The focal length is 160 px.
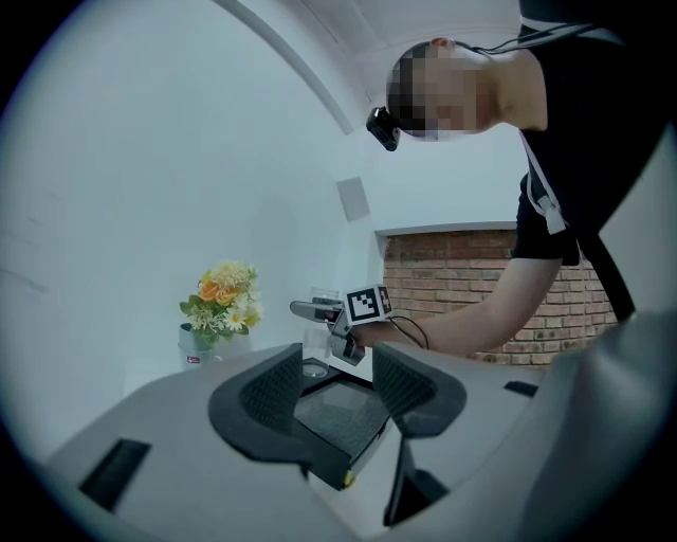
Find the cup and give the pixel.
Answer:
(314,350)

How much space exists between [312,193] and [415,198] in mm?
538

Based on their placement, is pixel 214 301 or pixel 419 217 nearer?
pixel 214 301

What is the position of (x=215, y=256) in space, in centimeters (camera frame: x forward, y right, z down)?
(36.4, -32.7, -3.3)

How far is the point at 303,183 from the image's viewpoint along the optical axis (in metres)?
0.621

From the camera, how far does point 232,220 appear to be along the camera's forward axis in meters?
0.399

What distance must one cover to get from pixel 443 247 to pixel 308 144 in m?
0.869

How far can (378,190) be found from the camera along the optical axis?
2.929ft

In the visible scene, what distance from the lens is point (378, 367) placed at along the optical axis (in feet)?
0.295

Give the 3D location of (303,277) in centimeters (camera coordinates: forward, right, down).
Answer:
(63.9, -14.3, 3.5)

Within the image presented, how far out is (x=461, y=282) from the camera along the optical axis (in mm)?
702

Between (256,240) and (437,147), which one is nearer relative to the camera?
(256,240)

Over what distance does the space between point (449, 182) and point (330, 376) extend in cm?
99.4

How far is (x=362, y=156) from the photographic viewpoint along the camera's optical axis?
785 millimetres

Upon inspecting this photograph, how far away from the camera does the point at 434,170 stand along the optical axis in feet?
2.406

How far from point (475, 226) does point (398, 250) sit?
44.2 cm

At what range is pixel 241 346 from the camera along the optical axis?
0.417 m

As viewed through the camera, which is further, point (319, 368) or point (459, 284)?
point (459, 284)
